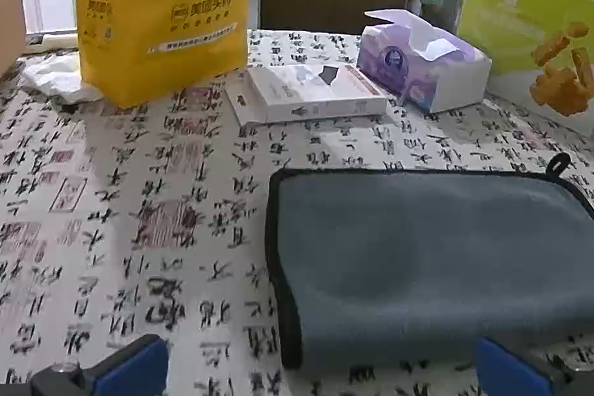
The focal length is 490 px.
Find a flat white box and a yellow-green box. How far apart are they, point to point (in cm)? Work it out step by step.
Flat white box: at (307, 93), depth ≈ 47.9 cm
Yellow-green box: at (541, 34), depth ≈ 50.8 cm
Gap in the image plane ≈ 29.1 cm
Depth gap = 50.8 - 47.9 = 2.9 cm
Straight-line distance = √(gap in the image plane² + depth gap²) = √(29.1² + 2.9²) = 29.2 cm
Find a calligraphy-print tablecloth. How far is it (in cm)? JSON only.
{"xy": [99, 255], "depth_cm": 31.6}
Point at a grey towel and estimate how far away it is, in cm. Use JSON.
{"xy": [443, 255], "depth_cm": 33.0}
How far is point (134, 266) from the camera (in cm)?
31.3
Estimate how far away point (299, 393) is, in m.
0.257
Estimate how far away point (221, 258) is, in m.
0.329
